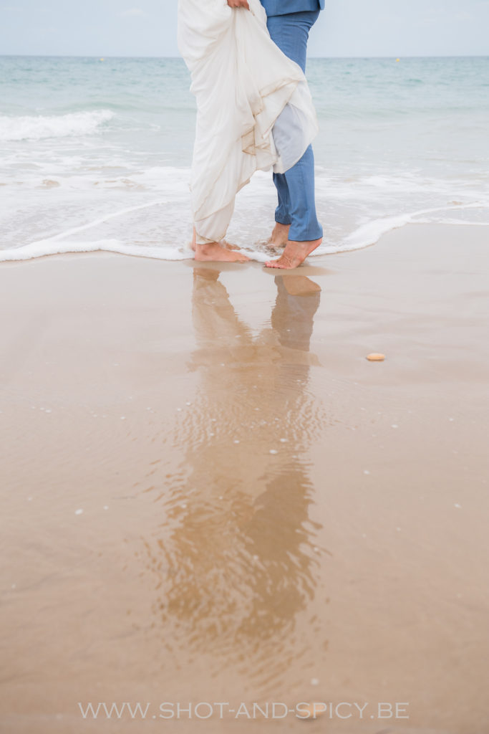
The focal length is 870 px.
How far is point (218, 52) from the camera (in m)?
3.006
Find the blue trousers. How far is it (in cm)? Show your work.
Location: (304, 169)
Endpoints: (291, 12), (300, 241)
Size in pixels = sqrt((300 - 291)^2 + (241 - 12)^2) = 229 px
Physical size ≈ 81.0 cm
Distance from the camera = focal length * physical size / size in pixels = 870 * 81.0 / 229 = 307.7 cm
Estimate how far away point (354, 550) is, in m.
1.730
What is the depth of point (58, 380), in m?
2.199
